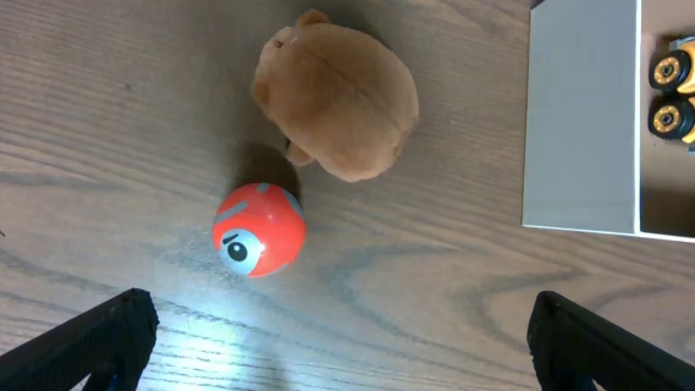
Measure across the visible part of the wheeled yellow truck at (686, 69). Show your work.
Real span: about 4.5 cm
Endpoints: (686, 39), (686, 93)
Span in pixels = 93 - 39 = 54 px
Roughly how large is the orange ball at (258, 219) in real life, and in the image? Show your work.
Real span: about 5.6 cm
Endpoints: (258, 183), (258, 276)
Span in pixels = 276 - 183 = 93 px
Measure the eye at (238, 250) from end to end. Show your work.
Real span: about 2.3 cm
Endpoints: (222, 245), (259, 257)
Span in pixels = sqrt((259 - 222)^2 + (257 - 245)^2) = 39 px
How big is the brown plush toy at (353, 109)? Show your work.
Real span: about 10.2 cm
Endpoints: (258, 64), (408, 136)
Span in pixels = sqrt((408 - 258)^2 + (136 - 64)^2) = 166 px
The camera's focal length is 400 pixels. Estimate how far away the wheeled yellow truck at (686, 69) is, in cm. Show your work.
Distance = focal length * real span / span in pixels = 400 * 4.5 / 54 = 33.3 cm
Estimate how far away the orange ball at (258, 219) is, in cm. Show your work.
Distance = focal length * real span / span in pixels = 400 * 5.6 / 93 = 24.1 cm
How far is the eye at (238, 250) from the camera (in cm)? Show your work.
Distance = focal length * real span / span in pixels = 400 * 2.3 / 39 = 23.6 cm
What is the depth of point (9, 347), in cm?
25.2
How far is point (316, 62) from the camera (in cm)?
22.3
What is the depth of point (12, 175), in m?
0.26
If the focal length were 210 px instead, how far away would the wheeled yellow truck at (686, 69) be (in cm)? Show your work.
Distance = focal length * real span / span in pixels = 210 * 4.5 / 54 = 17.5 cm
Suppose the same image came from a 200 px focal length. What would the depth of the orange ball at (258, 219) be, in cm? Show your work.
Distance = focal length * real span / span in pixels = 200 * 5.6 / 93 = 12.0 cm
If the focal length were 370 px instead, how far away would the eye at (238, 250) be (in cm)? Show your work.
Distance = focal length * real span / span in pixels = 370 * 2.3 / 39 = 21.8 cm
